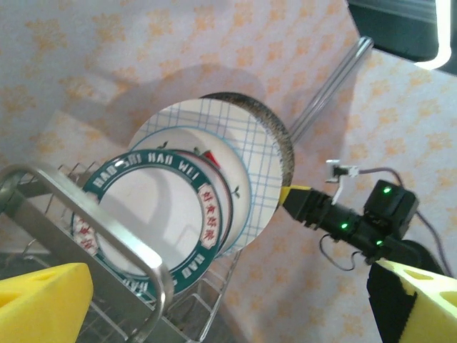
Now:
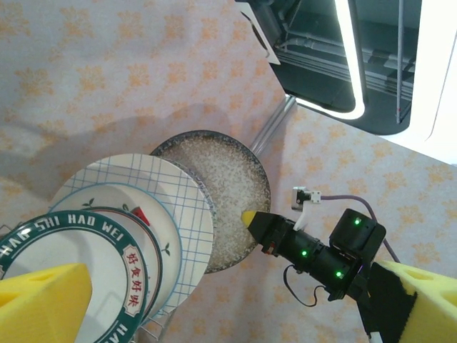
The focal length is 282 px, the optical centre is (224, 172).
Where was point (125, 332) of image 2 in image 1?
[202, 261]
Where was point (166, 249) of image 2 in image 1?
[235, 192]
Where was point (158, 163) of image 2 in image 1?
[226, 108]
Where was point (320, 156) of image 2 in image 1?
[396, 107]
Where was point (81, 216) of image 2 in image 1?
[160, 154]
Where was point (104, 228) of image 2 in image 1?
[181, 167]
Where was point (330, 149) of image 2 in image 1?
[408, 99]
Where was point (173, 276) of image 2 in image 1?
[243, 218]
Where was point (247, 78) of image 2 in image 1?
[317, 18]
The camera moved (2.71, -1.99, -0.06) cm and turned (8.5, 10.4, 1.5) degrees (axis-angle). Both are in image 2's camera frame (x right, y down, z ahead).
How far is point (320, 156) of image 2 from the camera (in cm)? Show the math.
Match in image 1: (396, 107)
Lens distortion: small
Corrected for the turn = (396, 107) rotated by (-8.5, -10.4, -1.5) degrees = (328, 150)
Parallax in x = 328 − 320 = 8 px, too small to triangulate
Estimated depth ≈ 85.9 cm
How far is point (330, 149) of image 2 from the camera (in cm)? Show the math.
Match in image 1: (408, 99)
Lens distortion: small
Corrected for the turn = (408, 99) rotated by (-8.5, -10.4, -1.5) degrees = (337, 143)
Parallax in x = 337 − 330 = 7 px, too small to triangulate
Estimated depth ≈ 85.1 cm
